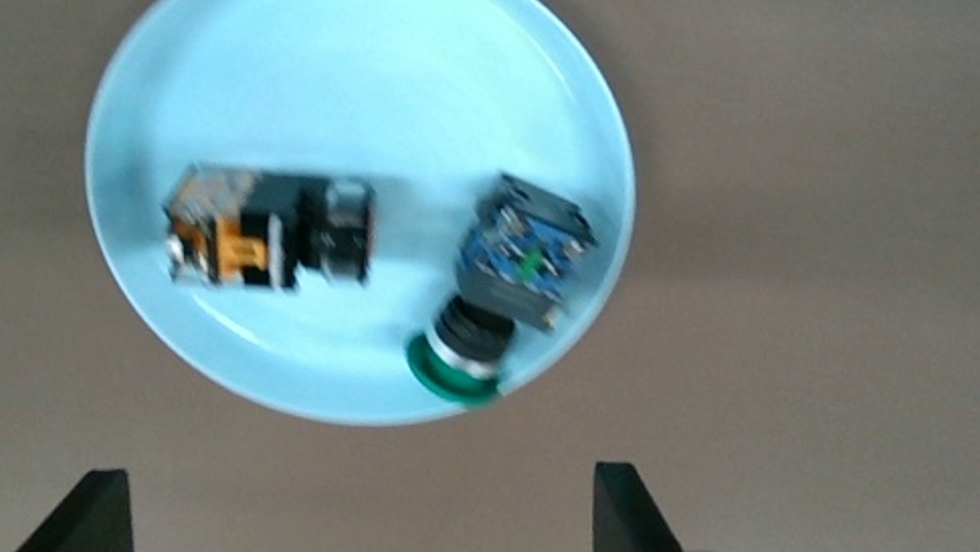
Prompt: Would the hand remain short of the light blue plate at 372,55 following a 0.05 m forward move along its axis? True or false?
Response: true

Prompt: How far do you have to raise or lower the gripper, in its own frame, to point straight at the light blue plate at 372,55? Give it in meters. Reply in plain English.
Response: About 0.096 m up.

